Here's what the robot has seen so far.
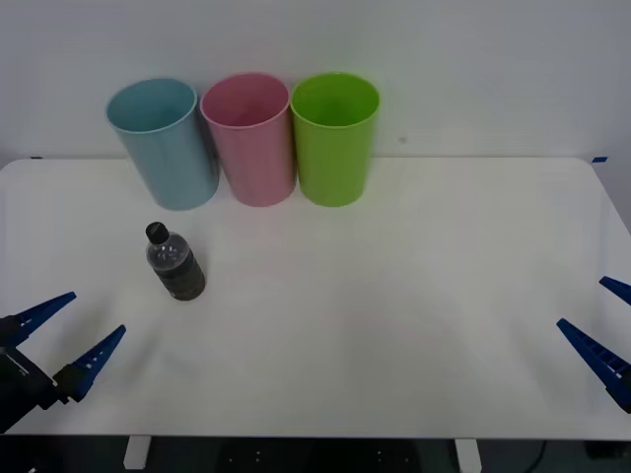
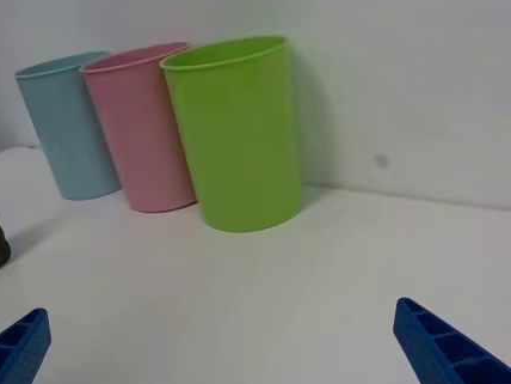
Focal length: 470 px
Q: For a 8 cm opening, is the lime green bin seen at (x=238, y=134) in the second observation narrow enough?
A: nope
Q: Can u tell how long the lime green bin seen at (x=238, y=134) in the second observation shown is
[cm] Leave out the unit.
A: 25.5
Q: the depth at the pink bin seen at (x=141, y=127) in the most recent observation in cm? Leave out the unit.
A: 62.3
